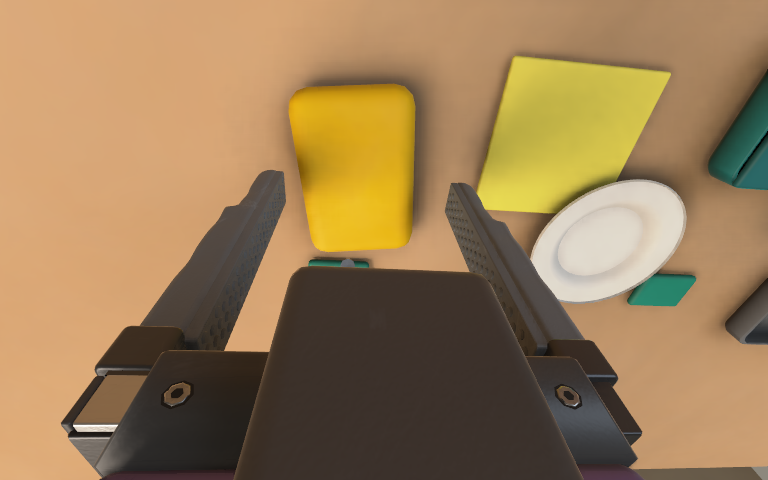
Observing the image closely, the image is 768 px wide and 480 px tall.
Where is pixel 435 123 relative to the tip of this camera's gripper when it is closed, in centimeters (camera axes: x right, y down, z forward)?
(3.5, -3.7, 0.8)

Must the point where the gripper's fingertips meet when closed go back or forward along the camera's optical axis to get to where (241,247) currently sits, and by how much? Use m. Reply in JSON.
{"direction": "back", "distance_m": 0.061}

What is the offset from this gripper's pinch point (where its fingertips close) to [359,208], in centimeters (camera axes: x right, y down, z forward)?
(-0.5, 0.7, 0.9)

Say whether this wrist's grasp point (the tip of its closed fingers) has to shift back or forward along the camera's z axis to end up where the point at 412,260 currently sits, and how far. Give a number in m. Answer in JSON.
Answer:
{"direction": "forward", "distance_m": 0.058}

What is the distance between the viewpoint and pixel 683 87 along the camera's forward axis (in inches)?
6.75

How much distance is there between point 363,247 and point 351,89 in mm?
83

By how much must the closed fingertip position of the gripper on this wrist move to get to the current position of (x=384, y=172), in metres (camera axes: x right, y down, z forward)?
(0.008, -0.010, -0.002)

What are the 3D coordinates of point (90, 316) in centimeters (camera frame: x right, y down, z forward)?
(-20.9, 5.5, 23.7)

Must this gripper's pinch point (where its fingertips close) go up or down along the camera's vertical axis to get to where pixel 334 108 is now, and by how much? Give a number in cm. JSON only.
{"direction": "up", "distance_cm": 3.4}

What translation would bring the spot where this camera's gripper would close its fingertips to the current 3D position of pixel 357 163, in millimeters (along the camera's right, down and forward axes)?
(-5, -13, -5)

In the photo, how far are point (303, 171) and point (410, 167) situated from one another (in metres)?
0.054

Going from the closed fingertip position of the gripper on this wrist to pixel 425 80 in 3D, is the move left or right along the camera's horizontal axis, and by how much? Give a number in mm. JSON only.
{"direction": "right", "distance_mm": 28}

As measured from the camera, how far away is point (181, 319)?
79mm

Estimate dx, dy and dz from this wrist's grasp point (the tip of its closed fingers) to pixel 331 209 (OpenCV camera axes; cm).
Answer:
(-2.0, 0.8, 0.8)

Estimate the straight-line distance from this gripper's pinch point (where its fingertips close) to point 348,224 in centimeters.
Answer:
2.4

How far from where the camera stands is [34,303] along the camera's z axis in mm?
228

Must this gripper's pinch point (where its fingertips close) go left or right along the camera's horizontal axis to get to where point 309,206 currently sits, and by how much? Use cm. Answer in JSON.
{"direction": "left", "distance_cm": 3.2}

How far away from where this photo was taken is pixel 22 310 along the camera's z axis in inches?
9.08

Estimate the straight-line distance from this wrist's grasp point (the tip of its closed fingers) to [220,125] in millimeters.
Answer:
83

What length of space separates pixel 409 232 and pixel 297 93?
0.299ft
